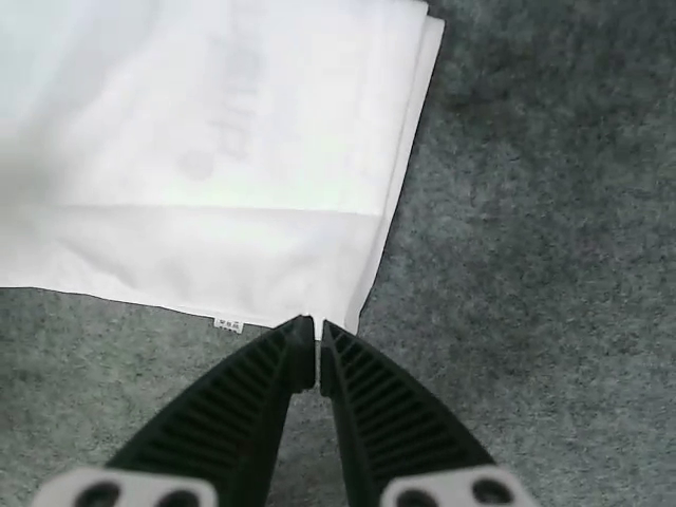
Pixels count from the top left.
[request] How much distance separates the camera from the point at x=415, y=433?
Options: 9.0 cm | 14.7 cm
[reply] 9.0 cm
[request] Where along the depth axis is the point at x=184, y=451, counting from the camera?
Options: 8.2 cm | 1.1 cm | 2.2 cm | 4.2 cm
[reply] 8.2 cm
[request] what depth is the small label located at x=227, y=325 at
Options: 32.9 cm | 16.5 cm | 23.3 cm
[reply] 23.3 cm
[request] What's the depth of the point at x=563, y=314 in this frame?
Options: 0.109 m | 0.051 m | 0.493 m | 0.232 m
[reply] 0.232 m
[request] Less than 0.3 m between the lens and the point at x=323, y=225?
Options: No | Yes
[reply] Yes
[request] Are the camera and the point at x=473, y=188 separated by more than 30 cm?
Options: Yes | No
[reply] No
